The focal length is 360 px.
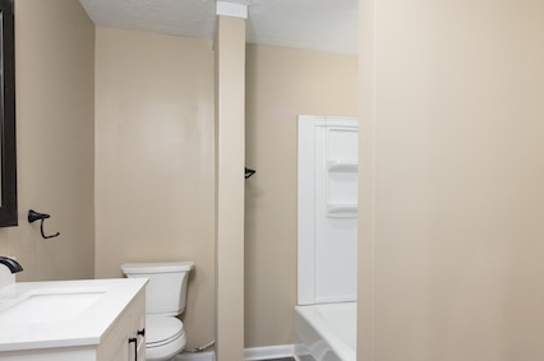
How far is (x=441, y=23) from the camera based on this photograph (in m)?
1.41

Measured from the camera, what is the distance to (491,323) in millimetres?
1383

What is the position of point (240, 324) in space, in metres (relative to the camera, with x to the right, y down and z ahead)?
(-0.19, 0.94, 2.30)

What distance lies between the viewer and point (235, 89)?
7.72 feet

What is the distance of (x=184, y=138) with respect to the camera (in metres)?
2.85

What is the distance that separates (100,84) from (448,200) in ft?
8.23

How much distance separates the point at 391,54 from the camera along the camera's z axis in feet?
4.50

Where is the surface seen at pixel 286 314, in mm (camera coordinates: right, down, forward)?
(128, 1091, 2844)

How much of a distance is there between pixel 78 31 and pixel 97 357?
2.18 metres

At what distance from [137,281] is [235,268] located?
0.85 m

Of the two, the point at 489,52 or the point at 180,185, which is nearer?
the point at 489,52

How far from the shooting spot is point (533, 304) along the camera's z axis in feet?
4.63

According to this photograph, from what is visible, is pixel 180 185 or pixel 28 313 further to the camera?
pixel 180 185

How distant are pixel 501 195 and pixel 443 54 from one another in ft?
2.07

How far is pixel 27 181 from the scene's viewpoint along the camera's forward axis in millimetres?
1662

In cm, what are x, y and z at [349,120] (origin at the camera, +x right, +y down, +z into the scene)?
(66, -50, 299)

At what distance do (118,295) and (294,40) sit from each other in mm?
2276

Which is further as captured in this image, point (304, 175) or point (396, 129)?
point (304, 175)

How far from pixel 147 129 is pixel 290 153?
109 centimetres

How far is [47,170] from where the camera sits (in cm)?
189

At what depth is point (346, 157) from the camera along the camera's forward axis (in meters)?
3.00
